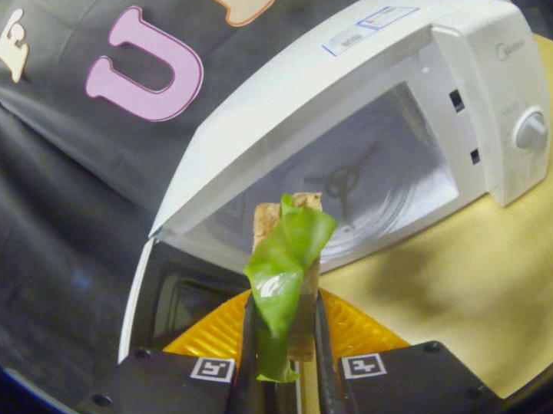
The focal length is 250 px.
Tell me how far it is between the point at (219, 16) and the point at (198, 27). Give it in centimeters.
Measured in 3D, the distance from the point at (219, 16) to the point at (198, 27) is 4.6 cm.

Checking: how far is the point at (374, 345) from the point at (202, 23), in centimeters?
The point at (374, 345) and the point at (202, 23) sit about 53.7 cm from each other.

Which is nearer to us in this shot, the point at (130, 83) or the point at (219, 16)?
Of the point at (130, 83) and the point at (219, 16), the shallower in depth is the point at (219, 16).

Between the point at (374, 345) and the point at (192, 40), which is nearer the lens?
Looking at the point at (192, 40) and the point at (374, 345), what sits nearer the lens is the point at (374, 345).

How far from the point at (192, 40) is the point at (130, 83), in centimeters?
In the real scene, the point at (130, 83) and the point at (192, 40) are separated by 17.5 cm, point to point.

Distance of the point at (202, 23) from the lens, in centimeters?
The camera is separated from the point at (202, 23) by 31.5 cm.

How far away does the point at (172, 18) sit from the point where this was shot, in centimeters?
The point at (172, 18) sits 29.4 cm from the camera.

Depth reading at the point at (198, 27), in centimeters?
The point at (198, 27) sits 32.0 cm from the camera.

